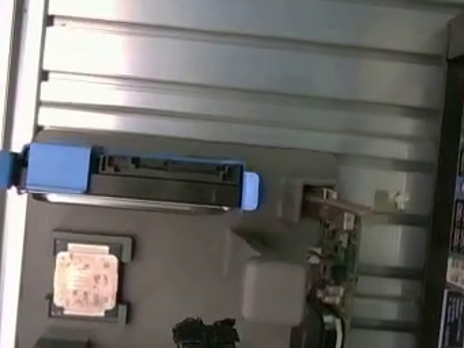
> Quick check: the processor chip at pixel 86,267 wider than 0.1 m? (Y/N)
N.
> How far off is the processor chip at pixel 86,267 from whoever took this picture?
Roughly 36.6 cm.
